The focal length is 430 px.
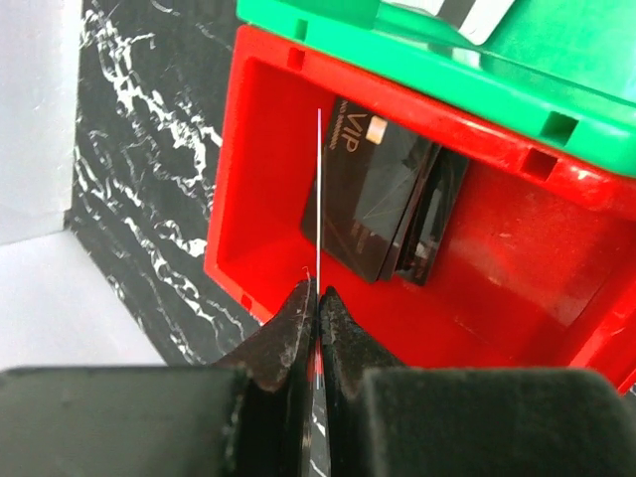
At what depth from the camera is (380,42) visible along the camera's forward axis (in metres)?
0.127

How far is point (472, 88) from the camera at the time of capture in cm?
11.2

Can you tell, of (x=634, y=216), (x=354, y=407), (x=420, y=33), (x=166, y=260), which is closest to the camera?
(x=354, y=407)

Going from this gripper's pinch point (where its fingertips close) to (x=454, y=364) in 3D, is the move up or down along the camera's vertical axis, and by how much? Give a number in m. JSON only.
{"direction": "down", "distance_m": 0.039}

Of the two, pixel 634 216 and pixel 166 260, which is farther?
pixel 166 260

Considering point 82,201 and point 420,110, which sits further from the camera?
point 82,201

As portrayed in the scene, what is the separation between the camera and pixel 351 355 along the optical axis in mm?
86

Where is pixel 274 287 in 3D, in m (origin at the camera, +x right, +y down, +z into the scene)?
(-0.021, 0.024, 0.210)

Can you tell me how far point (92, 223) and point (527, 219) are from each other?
483mm

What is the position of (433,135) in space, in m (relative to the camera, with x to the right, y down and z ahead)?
(0.033, -0.030, 0.124)

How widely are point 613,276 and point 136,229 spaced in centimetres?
40.7

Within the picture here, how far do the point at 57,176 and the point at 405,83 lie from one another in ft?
1.730

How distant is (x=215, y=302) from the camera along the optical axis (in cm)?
37.4

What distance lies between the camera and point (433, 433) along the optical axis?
0.098 ft

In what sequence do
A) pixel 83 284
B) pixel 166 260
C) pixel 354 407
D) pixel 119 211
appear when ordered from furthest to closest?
pixel 83 284 → pixel 119 211 → pixel 166 260 → pixel 354 407

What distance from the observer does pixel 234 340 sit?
369 millimetres

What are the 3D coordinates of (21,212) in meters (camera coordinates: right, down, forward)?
(-0.364, -0.032, 0.527)

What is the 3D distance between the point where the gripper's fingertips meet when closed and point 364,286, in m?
0.081

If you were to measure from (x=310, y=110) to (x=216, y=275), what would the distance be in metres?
0.092

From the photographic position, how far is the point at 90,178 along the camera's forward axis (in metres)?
0.480

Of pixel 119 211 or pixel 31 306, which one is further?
pixel 31 306

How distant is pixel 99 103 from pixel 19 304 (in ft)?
0.839

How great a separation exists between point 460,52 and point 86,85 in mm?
396

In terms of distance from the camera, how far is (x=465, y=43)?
0.179 metres

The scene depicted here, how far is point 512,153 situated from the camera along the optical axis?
0.362ft

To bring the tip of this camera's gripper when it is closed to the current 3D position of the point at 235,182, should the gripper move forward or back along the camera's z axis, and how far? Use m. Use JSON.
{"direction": "forward", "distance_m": 0.045}

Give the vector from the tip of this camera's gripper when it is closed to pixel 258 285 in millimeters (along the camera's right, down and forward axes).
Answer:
(-28, 4, 59)
